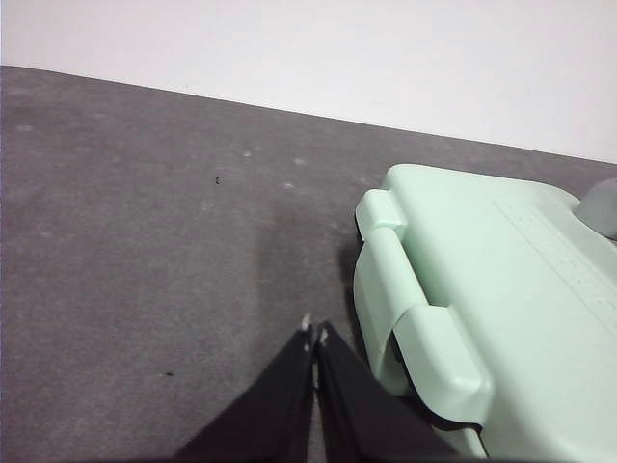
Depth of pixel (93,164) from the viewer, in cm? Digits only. 42.5
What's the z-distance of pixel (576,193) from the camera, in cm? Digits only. 63.8
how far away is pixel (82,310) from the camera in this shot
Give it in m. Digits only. 0.272
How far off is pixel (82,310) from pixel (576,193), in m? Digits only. 0.645
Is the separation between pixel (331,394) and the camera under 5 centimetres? nope
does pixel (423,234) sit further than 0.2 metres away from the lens yep
